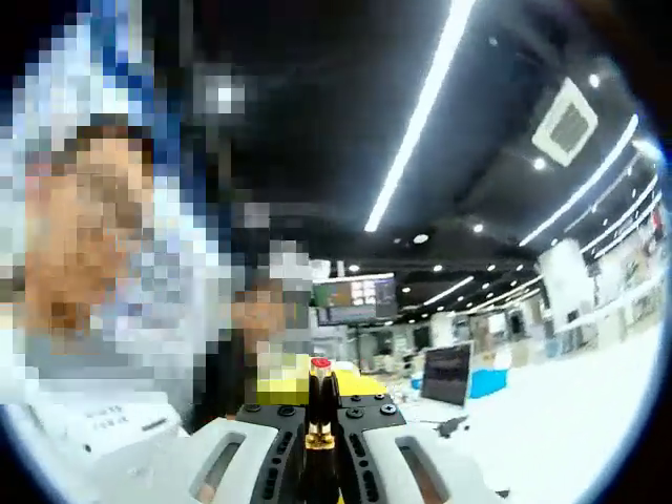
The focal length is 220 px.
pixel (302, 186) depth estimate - 2.5m
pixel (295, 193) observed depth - 2.6m
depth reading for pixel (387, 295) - 1.6m
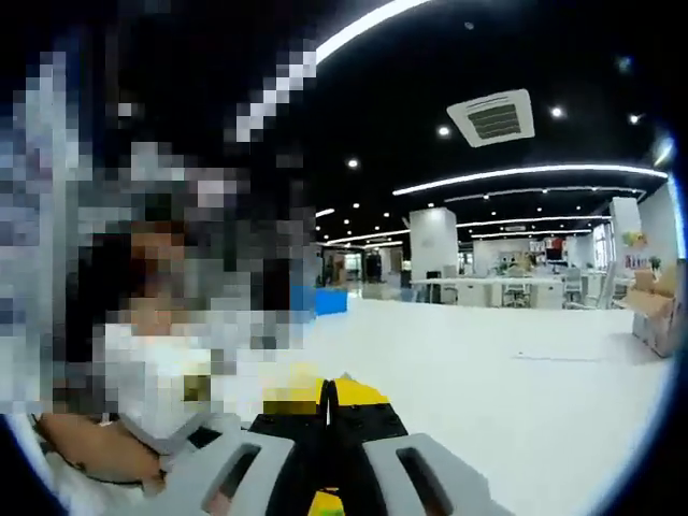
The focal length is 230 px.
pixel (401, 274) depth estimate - 5.7m
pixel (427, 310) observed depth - 0.9m
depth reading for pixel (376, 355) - 0.5m
